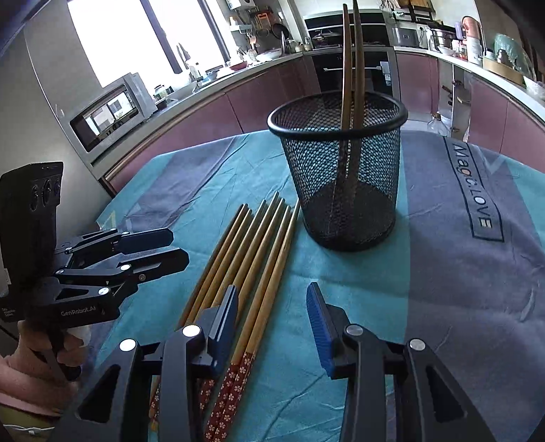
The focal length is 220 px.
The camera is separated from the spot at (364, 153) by 0.099 meters.
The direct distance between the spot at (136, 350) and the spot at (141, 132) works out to 0.763 meters.
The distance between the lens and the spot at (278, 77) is 1.391 meters.
